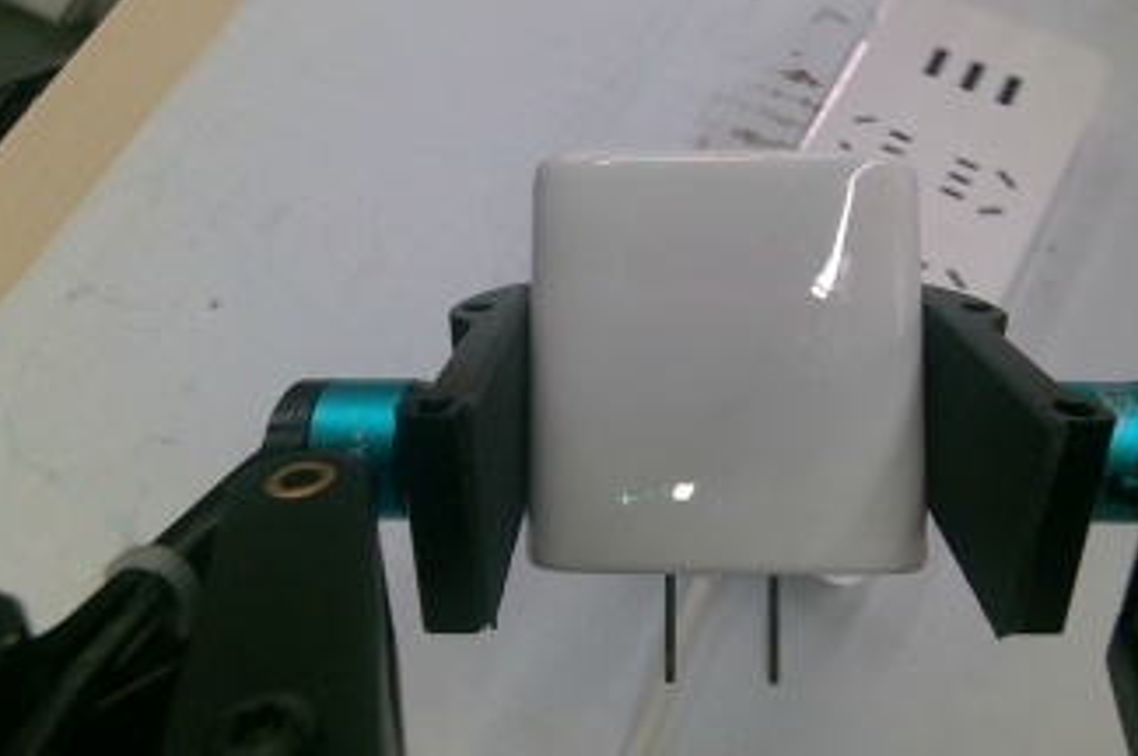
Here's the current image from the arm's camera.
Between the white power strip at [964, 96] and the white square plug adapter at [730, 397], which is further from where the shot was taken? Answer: white power strip
